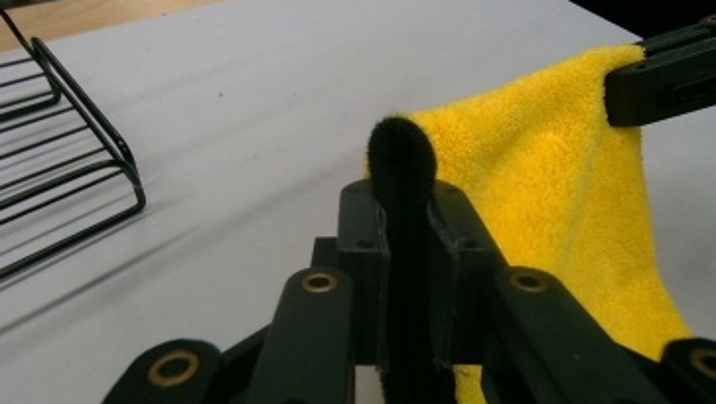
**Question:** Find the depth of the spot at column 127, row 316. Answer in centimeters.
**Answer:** 19

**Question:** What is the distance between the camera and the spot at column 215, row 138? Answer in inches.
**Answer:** 10

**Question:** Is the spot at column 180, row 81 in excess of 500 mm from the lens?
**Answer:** No.

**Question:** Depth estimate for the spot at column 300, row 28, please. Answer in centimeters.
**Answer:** 36

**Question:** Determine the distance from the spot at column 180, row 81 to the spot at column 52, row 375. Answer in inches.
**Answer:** 8

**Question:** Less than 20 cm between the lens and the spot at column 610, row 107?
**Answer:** Yes.

